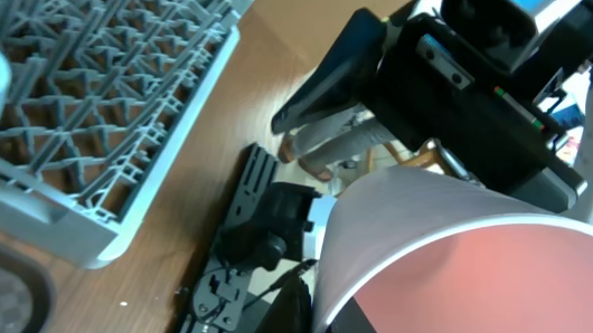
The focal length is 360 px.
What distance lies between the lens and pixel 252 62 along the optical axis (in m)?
0.75

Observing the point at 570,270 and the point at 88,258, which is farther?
the point at 88,258

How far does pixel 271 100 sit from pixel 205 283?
1.362ft

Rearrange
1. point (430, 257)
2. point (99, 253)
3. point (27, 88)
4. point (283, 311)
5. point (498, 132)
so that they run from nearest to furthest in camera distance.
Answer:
point (283, 311), point (430, 257), point (498, 132), point (99, 253), point (27, 88)

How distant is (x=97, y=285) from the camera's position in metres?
0.39

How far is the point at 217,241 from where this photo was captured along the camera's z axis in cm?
49.1

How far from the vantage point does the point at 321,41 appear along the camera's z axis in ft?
2.84

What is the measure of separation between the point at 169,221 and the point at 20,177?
0.21 meters

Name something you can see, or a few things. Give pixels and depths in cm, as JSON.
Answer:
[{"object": "pink cup", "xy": [476, 267], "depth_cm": 11.9}]

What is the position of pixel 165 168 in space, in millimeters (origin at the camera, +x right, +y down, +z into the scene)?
(-168, 2, 473)

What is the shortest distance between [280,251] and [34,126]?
28.9 centimetres

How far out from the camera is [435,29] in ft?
0.64

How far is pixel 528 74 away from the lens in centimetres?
16.6

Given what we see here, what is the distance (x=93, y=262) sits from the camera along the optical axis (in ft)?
1.23

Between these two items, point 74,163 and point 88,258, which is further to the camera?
point 74,163

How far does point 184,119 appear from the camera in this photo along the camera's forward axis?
1.717 feet

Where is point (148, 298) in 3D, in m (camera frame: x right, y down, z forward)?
(-0.171, 0.153, 0.423)

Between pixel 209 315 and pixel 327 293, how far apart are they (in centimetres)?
41.3
